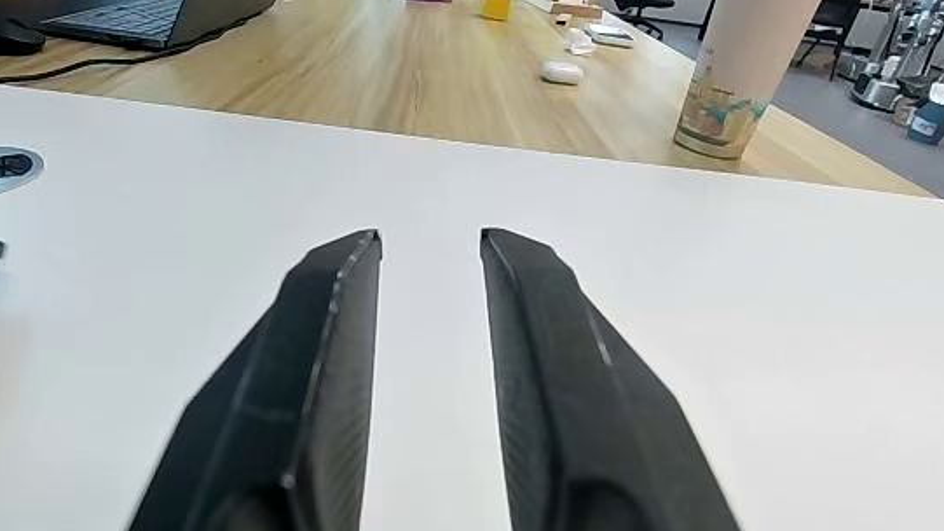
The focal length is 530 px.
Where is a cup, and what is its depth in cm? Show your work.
Pixel: (751, 44)
Opposite edges: (708, 23), (791, 60)
Apparent size = √((791 - 708)² + (60 - 23)²) = 91 px
True size ≈ 7.1 cm
Depth = focal length · true size / apparent size = 530 · 7.1 / 91 = 41.4 cm
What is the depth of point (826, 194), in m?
0.455
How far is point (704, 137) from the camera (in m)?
0.470
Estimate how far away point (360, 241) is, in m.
0.087
